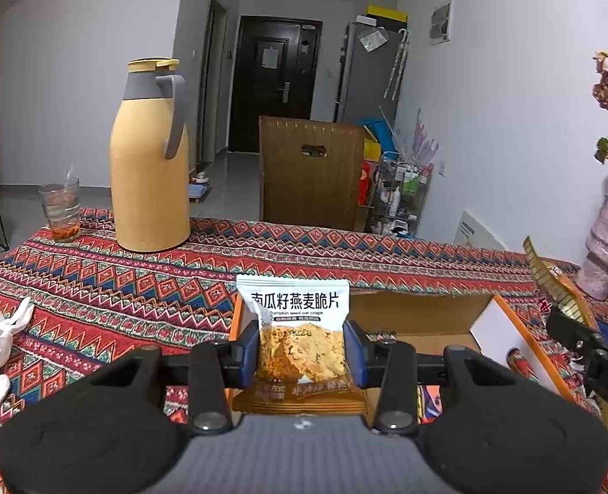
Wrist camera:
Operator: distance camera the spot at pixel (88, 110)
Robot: Maybe 86.0 inches.
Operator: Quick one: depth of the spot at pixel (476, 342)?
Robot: The spot at pixel (476, 342) sits about 14.7 inches away.
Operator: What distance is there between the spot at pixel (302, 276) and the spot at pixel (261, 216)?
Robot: They're about 26.5 inches apart.
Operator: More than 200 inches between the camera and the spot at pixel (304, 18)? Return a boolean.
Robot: false
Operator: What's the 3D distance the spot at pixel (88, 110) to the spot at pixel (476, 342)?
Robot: Roughly 123.9 inches.
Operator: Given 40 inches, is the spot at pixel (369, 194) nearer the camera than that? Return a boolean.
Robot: false
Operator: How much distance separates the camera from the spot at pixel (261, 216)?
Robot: Approximately 44.0 inches.
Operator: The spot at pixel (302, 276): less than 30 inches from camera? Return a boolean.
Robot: true
